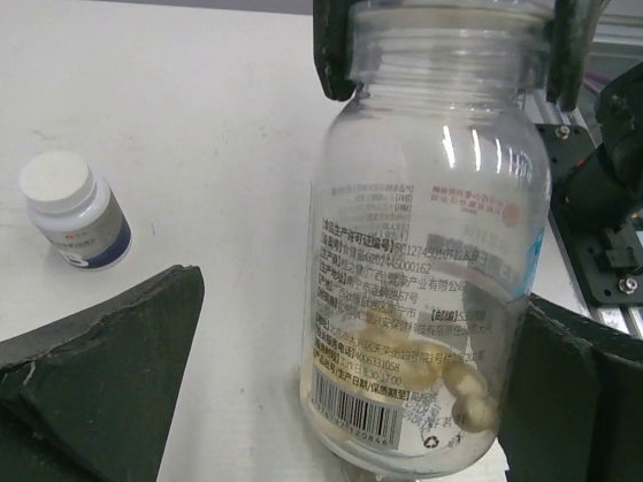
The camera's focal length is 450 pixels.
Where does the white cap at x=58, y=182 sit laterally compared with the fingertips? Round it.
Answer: Should be 17 cm left.
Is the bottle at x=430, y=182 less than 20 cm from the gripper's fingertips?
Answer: Yes.
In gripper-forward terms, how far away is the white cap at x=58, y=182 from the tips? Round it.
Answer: Looks like 11 cm.
